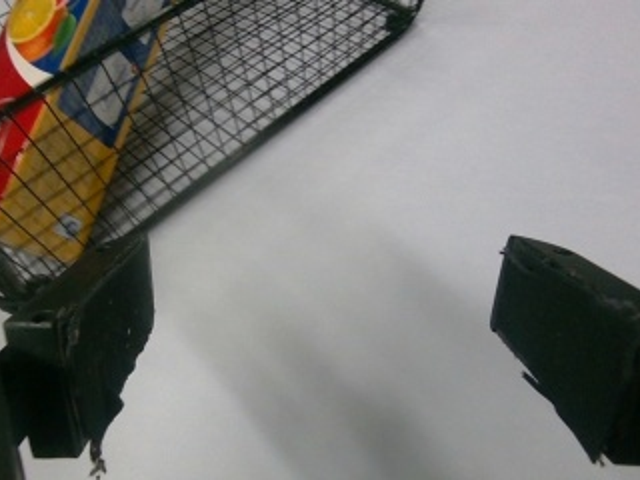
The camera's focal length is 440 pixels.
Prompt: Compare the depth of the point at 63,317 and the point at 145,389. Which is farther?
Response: The point at 145,389 is deeper.

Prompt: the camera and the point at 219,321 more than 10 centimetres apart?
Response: Yes.

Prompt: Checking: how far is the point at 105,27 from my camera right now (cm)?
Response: I'd say 20.9 centimetres.

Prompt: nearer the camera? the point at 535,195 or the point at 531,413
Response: That's the point at 531,413.

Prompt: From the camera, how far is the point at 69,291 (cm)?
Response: The depth is 6.7 centimetres.

